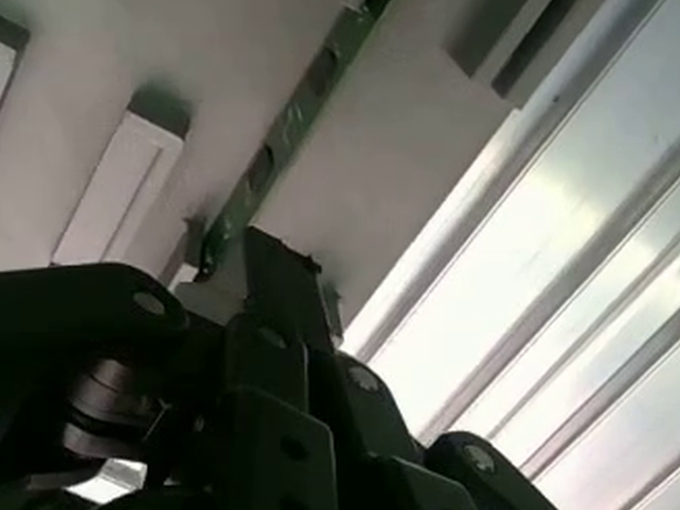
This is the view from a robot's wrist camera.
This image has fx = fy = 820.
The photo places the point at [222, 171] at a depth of 23.0 cm.
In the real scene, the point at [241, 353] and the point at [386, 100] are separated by 12.4 cm, point to point.
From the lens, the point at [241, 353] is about 11.8 cm away.
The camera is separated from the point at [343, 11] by 21.3 cm.
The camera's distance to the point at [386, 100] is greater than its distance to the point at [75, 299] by 12.0 cm.
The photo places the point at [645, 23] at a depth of 23.1 cm.
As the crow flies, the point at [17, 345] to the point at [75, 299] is 1.5 cm.
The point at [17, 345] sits 9.1 cm from the camera.
